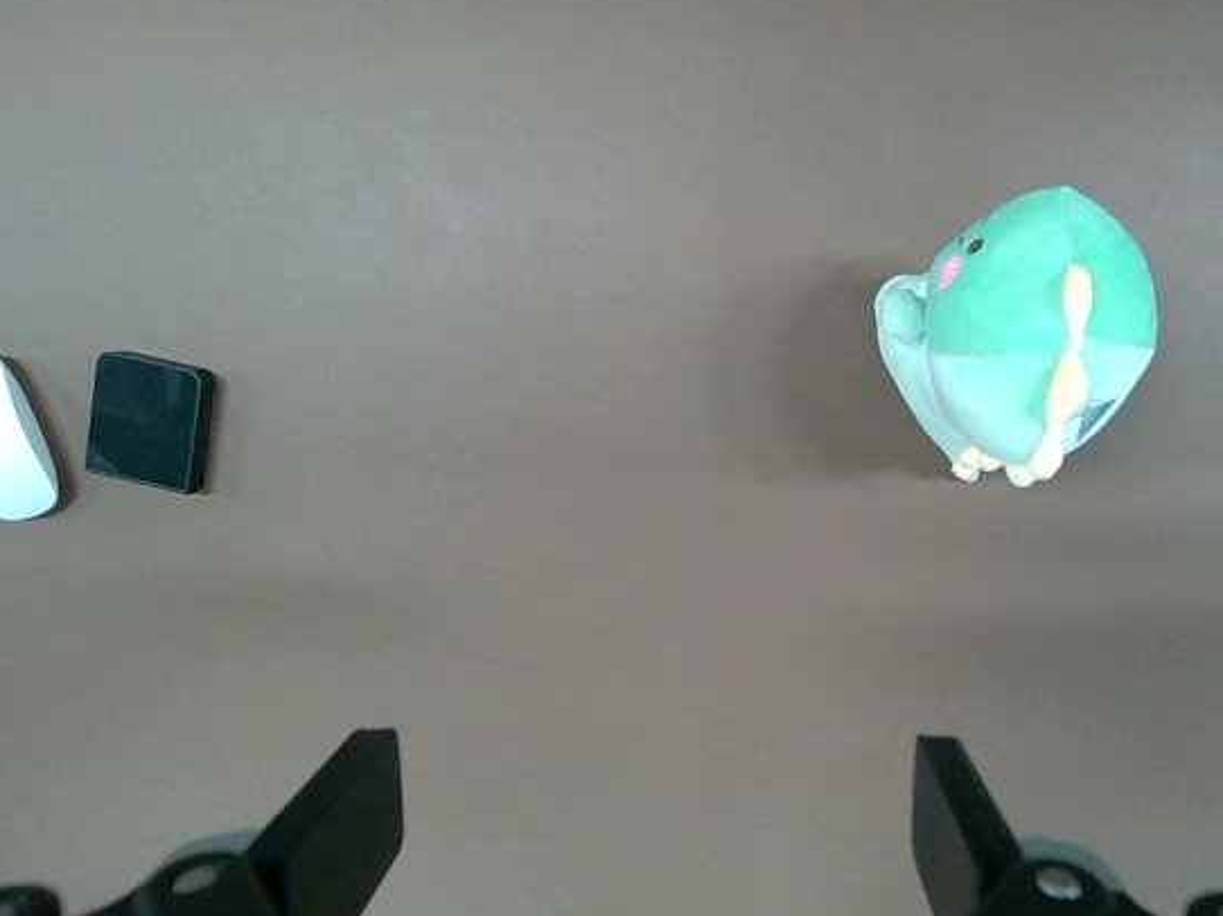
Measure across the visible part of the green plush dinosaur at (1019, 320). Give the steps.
Actual span: about 11.0 cm
Opposite edges: (962, 235), (1095, 434)
Span in pixels = sqrt((1095 - 962)^2 + (434 - 235)^2) = 239 px
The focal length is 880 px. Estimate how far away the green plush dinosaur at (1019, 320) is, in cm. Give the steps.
Depth = focal length * actual span / span in pixels = 880 * 11.0 / 239 = 40.5 cm
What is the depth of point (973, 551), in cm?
56.9
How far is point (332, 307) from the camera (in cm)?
57.4
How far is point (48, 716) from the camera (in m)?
0.62
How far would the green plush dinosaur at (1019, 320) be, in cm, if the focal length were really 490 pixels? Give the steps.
Depth = focal length * actual span / span in pixels = 490 * 11.0 / 239 = 22.6 cm
